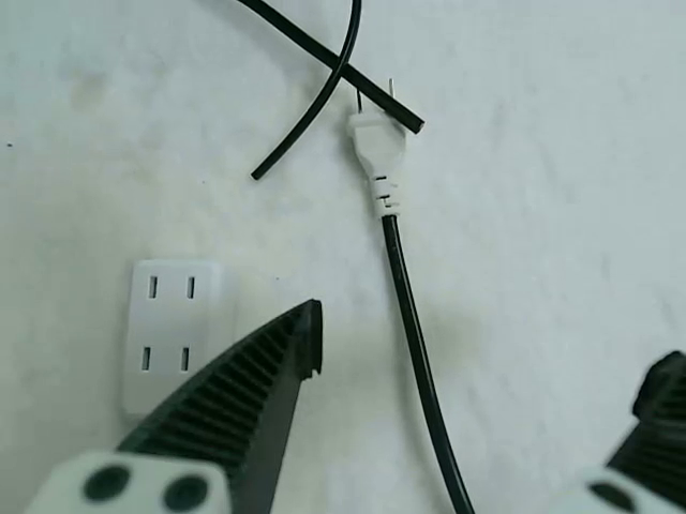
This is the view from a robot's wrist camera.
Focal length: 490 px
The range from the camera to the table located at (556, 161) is 18 cm.
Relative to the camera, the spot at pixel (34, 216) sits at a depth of 19 cm.
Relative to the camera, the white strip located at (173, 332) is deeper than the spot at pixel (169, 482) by 8 cm.
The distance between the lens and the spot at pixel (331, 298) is 17 cm.
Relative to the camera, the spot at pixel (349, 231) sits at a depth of 18 cm.
